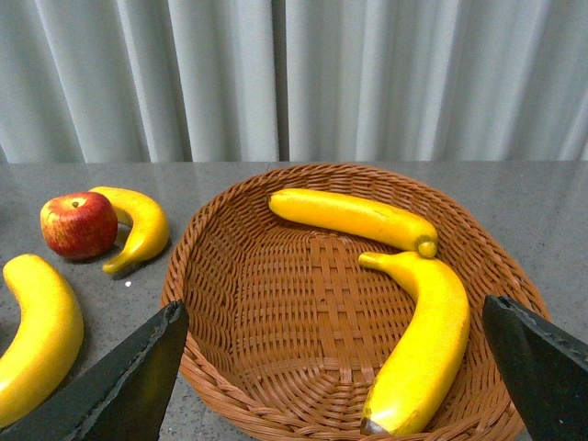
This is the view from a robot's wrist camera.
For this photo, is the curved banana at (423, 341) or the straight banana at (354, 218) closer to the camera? the curved banana
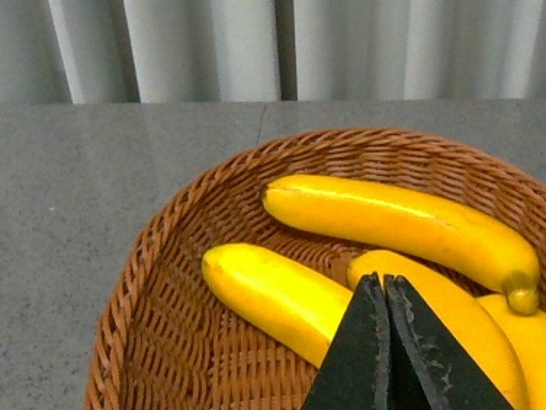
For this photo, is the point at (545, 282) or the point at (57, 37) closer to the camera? the point at (545, 282)
